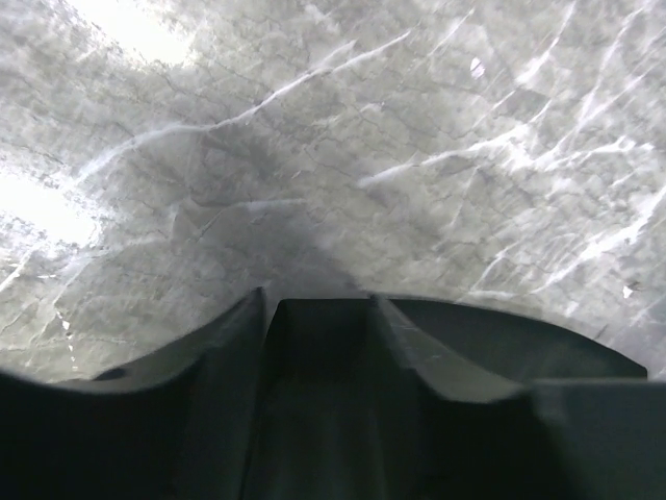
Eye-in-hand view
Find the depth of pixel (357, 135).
0.153m
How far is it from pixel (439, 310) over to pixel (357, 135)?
0.091m
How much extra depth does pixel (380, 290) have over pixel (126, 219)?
0.045m
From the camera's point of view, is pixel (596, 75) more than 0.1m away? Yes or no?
yes
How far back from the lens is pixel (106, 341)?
0.144m
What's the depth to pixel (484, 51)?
0.160m
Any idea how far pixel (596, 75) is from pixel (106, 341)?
0.233m
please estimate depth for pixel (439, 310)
0.192m
